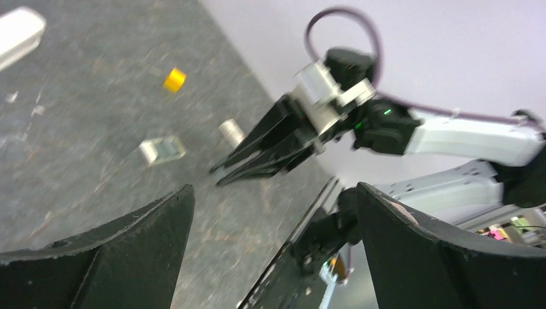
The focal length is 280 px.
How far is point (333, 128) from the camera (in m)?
0.361
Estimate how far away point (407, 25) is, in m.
0.673
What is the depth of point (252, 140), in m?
0.324
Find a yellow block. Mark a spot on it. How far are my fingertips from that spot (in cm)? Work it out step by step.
Where the fingertips would meet: pixel (273, 190), depth ~ 14.9 cm
Yellow block: pixel (175, 80), depth ~ 49.1 cm
Ahead = object depth - fingertip depth = 49.1 - 14.9 = 34.2 cm
Right of the fingertips ~ -17.8 cm
Down from the fingertips ~ -15.2 cm
Distance = sqrt(ahead**2 + right**2 + down**2) = sqrt(34.2**2 + (-17.8)**2 + (-15.2)**2) = 41.4 cm
